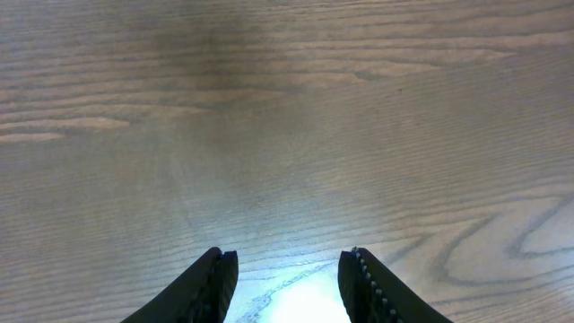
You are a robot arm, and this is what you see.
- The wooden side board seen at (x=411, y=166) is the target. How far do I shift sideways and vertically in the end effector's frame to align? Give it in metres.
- Shift 0.135 metres right and 0.074 metres down.
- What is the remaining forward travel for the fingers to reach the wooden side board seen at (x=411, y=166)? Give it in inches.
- I'd say 8.5 inches.
